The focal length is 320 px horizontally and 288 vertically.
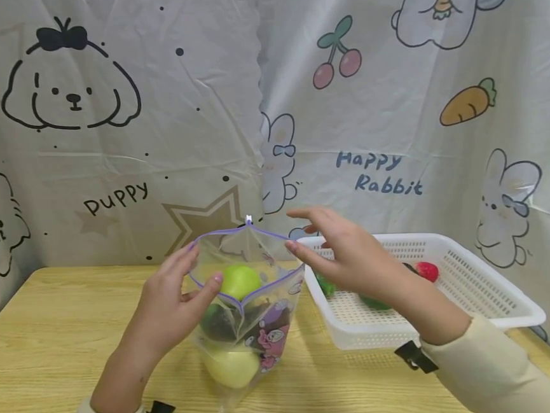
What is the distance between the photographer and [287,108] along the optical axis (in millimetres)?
628

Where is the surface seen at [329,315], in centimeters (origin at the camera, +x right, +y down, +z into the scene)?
(8.4, 18.9, 50.6)

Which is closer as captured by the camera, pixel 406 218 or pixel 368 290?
pixel 368 290

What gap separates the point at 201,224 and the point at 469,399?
2.207 feet

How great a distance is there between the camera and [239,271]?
0.503m

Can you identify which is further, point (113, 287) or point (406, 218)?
point (406, 218)

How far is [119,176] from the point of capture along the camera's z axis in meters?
0.601

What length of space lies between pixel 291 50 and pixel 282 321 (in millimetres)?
515

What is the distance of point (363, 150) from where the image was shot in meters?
0.734

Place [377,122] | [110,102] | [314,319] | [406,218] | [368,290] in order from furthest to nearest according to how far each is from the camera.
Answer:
[406,218] → [377,122] → [314,319] → [110,102] → [368,290]

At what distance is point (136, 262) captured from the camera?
2.318ft

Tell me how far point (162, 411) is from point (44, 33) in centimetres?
63.5

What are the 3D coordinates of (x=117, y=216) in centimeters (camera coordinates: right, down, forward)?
(-33.6, 2.3, 64.0)

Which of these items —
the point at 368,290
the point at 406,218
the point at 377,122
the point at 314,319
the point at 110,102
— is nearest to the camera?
the point at 368,290

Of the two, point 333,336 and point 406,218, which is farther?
point 406,218

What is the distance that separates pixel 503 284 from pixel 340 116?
0.451 meters

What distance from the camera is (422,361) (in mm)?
338

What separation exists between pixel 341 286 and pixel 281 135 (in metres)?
0.400

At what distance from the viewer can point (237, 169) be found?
645mm

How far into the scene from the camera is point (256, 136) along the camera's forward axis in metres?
0.629

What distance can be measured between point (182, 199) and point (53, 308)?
0.344 meters

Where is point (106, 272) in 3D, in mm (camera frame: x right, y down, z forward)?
(-383, 167, 674)

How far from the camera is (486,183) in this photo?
0.681 meters
